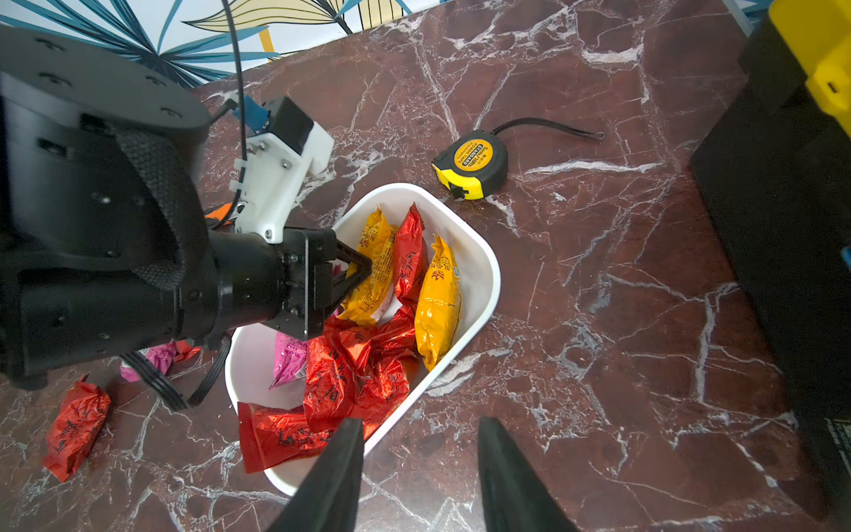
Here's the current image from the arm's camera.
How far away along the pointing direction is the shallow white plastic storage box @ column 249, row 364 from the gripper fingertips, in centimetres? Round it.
Roughly 15 centimetres.
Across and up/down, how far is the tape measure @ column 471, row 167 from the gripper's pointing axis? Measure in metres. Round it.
Right 0.05 metres and up 0.03 metres.
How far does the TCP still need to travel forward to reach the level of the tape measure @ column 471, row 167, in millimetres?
Roughly 262 millimetres.
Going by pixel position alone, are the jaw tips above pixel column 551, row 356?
No.
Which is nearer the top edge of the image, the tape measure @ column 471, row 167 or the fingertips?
The tape measure @ column 471, row 167.
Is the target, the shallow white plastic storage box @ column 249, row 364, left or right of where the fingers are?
Left.
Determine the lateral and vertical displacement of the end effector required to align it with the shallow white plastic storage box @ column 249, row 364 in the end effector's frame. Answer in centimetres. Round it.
Left 16 centimetres and down 12 centimetres.
